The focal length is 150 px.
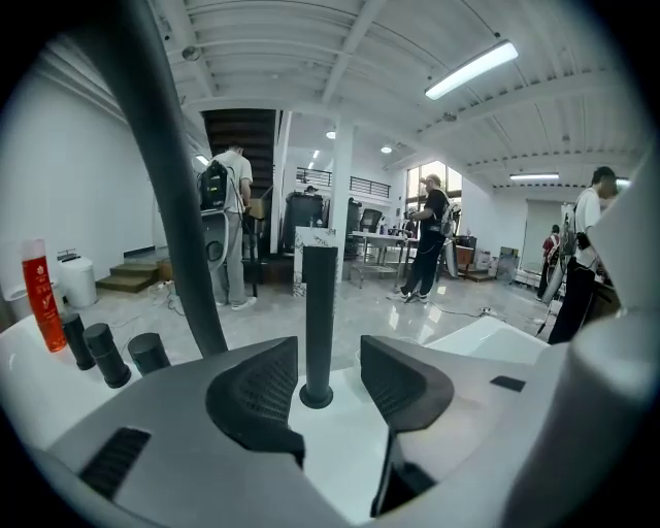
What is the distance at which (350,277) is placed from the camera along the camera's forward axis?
9.590 feet

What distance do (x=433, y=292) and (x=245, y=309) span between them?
286.0cm

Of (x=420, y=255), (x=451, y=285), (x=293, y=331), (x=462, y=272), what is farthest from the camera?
(x=462, y=272)

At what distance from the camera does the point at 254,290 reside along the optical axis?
1.827 meters

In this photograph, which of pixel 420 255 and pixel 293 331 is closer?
pixel 293 331

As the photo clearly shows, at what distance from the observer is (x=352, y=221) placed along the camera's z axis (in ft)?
9.539

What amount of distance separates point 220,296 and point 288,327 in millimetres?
913

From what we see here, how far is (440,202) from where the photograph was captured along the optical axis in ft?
5.178

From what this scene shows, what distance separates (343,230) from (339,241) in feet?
0.635

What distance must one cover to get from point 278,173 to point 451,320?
3.326 metres

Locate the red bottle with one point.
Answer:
[40, 293]

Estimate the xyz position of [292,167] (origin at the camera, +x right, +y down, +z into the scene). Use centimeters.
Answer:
(-92.1, -216.1, 327.2)

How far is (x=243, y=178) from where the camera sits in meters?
1.295

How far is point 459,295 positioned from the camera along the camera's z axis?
90.60 inches

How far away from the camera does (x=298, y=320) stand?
147.2 cm

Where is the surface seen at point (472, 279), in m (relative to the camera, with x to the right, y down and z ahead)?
(3.789, 0.542, 3.334)

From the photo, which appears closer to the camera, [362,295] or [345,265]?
[362,295]

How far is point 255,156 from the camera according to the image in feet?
9.200
